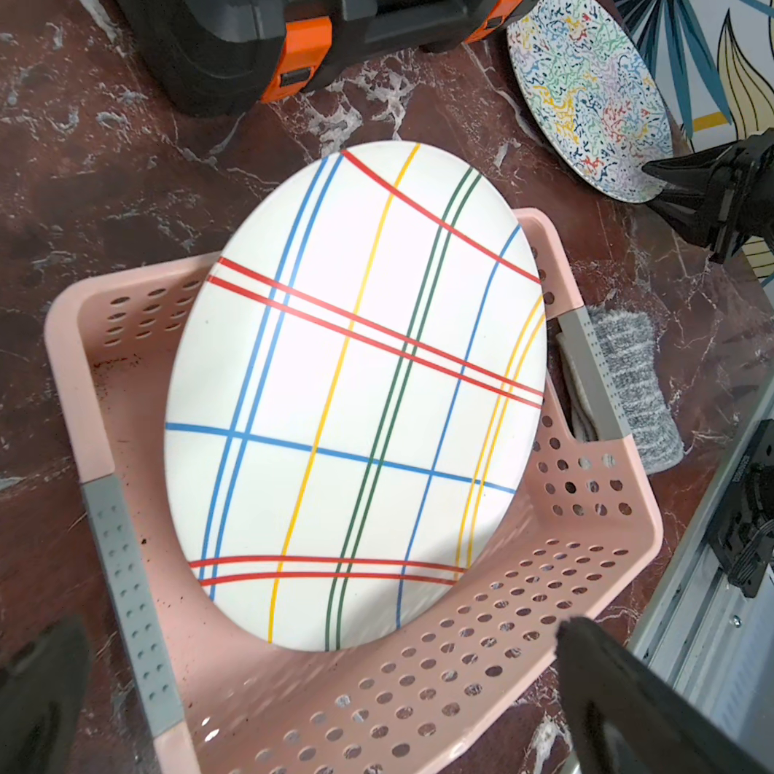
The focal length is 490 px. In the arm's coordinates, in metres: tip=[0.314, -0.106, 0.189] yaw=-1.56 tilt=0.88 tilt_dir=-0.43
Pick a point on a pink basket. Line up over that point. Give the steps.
Pink basket: pixel (270, 722)
Where the gripper would land: (160, 570)
Offset right in the picture ≈ 0.057 m
Offset up in the picture ≈ -0.067 m
Picture right, in the arm's axes = (cos(yaw), sin(yaw)) = (cos(-1.56), sin(-1.56)) = (0.011, -1.000)
Picture up, in the arm's axes = (-sin(yaw), cos(yaw)) = (1.000, 0.011)
Move = offset right · picture right + offset up · picture up = 0.057 · (0.011, -1.000) + (-0.067) · (1.000, 0.011) = (-0.066, -0.058) m
Target = tip + move = (0.314, -0.106) + (-0.066, -0.058) = (0.248, -0.164) m
Length of the move = √((-0.066)² + (-0.058)²) = 0.088 m
Lined up before moving (within 0.02 m)? 0.088 ≥ 0.02, so no
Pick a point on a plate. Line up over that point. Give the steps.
Plate: pixel (356, 379)
Where the gripper would land: (160, 570)
Offset right in the picture ≈ 0.080 m
Offset up in the picture ≈ 0.087 m
Picture right, in the arm's axes = (cos(yaw), sin(yaw)) = (cos(-1.56), sin(-1.56)) = (0.011, -1.000)
Picture up, in the arm's axes = (-sin(yaw), cos(yaw)) = (1.000, 0.011)
Move = offset right · picture right + offset up · picture up = 0.080 · (0.011, -1.000) + 0.087 · (1.000, 0.011) = (0.088, -0.079) m
Target = tip + move = (0.314, -0.106) + (0.088, -0.079) = (0.402, -0.185) m
Length of the move = √(0.088² + (-0.079)²) = 0.118 m
Lined up before moving (within 0.02 m)? 0.118 ≥ 0.02, so no
